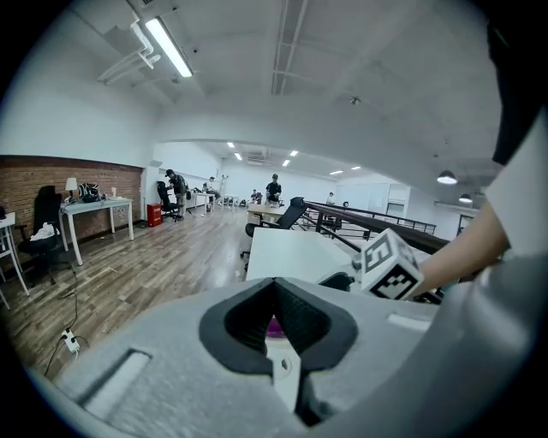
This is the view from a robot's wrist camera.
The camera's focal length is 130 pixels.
**Estimate how far from the lens the spot at (229, 190) is.**
5.64 m

**Using depth, how far is the spot at (267, 236) from the spot at (247, 188)?**
5.11 m

**what depth is the spot at (247, 188) at**
5.71 m

**the spot at (166, 135) further than 1.2 m from cam**
yes

